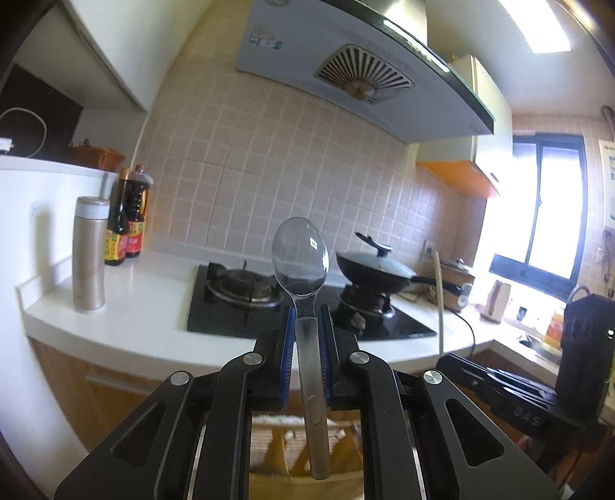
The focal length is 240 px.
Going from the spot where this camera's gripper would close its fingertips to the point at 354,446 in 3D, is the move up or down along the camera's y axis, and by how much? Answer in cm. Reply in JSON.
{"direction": "down", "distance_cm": 18.9}

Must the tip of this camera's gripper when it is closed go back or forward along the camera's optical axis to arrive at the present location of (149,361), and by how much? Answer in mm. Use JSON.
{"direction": "forward", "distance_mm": 142}

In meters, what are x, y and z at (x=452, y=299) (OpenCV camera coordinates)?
(0.741, 0.225, 1.035)

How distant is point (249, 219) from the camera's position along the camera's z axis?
875 millimetres

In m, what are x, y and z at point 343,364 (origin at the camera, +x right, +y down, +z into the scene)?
(0.013, 0.039, 0.078)

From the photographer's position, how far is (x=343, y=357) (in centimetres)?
8.1

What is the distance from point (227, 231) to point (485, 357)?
1216mm

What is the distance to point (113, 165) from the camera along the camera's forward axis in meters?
0.534

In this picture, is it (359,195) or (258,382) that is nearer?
(258,382)

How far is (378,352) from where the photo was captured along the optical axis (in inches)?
19.32

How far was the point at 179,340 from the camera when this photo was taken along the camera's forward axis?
13.39 inches

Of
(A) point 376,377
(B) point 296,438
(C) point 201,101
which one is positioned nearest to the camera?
(A) point 376,377

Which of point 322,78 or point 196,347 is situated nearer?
point 196,347

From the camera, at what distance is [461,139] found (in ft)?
2.679

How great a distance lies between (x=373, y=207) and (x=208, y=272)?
0.783m

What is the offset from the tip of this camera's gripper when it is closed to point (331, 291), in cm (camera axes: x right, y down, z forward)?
(8.9, 10.2, 74.5)

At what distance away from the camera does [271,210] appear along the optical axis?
899 millimetres

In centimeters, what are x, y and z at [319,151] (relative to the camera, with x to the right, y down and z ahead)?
(4.9, -42.4, 90.8)

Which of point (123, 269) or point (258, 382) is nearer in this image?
point (258, 382)

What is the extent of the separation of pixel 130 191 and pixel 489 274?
1.994m

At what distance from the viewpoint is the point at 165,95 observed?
624mm

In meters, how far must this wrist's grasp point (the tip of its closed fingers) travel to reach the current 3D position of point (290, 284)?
0.020

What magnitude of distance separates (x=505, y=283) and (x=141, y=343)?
1514 millimetres

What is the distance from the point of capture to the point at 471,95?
1.682ft

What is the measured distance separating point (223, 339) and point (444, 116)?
1000mm

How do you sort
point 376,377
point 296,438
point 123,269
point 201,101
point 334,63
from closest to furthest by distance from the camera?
point 376,377 → point 296,438 → point 123,269 → point 334,63 → point 201,101

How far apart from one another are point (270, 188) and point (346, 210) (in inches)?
13.68
